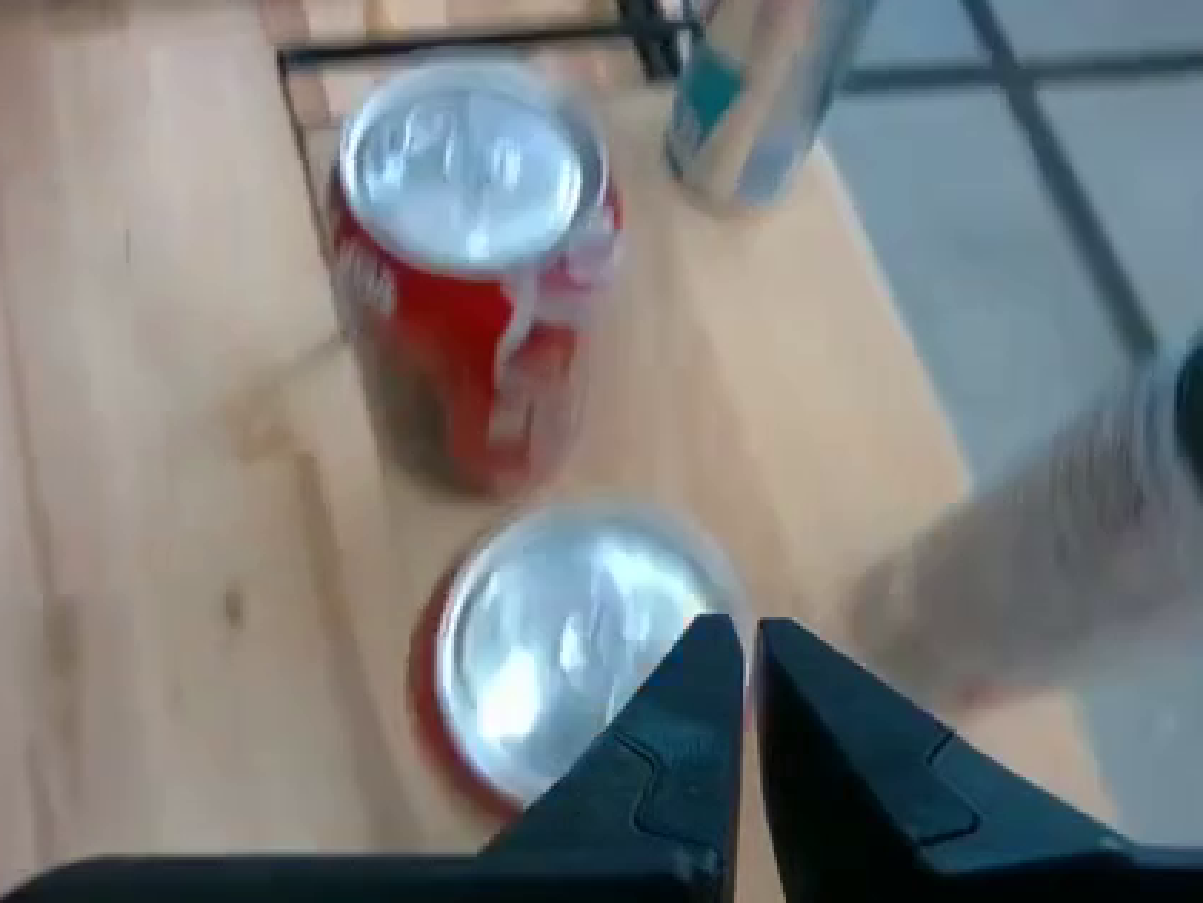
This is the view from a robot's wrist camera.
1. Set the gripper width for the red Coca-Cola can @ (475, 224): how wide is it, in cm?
5.5
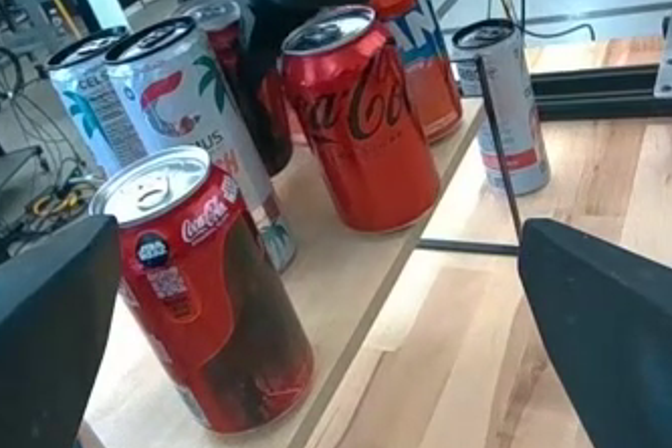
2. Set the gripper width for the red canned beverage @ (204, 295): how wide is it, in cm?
5.8
